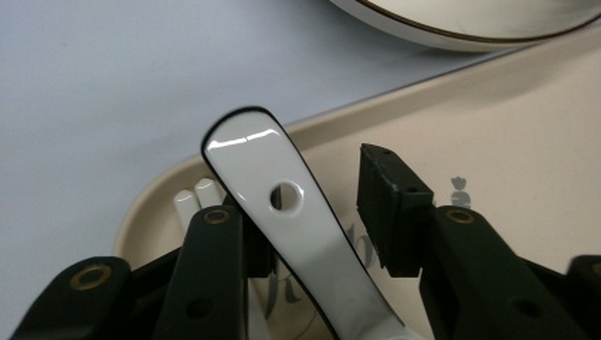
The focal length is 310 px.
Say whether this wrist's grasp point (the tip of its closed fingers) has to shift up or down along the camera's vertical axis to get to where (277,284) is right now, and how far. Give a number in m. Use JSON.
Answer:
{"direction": "down", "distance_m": 0.031}

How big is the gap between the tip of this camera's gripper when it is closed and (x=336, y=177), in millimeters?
6

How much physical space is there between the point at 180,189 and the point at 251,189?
0.039 m

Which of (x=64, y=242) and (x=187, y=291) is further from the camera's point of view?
(x=64, y=242)

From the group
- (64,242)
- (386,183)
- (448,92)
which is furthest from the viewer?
(448,92)

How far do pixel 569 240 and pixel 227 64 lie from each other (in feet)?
0.514

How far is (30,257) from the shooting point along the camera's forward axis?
0.329 feet

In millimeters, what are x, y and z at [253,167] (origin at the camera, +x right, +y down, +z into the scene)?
(-12, -1, 77)

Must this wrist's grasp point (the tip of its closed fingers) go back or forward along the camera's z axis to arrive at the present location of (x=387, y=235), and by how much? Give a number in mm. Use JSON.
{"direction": "back", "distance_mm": 38}

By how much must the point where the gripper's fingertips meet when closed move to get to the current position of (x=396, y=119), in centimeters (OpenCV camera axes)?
(2.9, -2.8, 1.0)

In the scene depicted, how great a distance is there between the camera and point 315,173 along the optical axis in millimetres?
114

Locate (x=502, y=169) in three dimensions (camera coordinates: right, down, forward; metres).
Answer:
(0.084, 0.000, 0.126)

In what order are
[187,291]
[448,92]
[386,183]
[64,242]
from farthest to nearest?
1. [448,92]
2. [64,242]
3. [386,183]
4. [187,291]

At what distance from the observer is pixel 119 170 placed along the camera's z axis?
0.364ft

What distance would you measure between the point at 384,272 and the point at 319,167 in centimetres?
4.4

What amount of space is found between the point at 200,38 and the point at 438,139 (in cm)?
10.6

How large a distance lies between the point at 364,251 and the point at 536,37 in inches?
3.89

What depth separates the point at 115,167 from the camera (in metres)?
0.111

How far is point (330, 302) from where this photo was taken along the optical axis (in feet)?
0.240

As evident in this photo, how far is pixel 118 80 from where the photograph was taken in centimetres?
11.7

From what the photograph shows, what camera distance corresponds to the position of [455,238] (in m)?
0.062

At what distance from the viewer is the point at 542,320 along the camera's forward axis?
4.4 cm

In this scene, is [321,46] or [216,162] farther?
[321,46]

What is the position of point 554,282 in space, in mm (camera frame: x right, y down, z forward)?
(51, 22, 61)

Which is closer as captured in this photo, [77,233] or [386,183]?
[386,183]

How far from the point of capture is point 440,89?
0.398 ft

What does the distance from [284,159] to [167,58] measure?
7.7cm
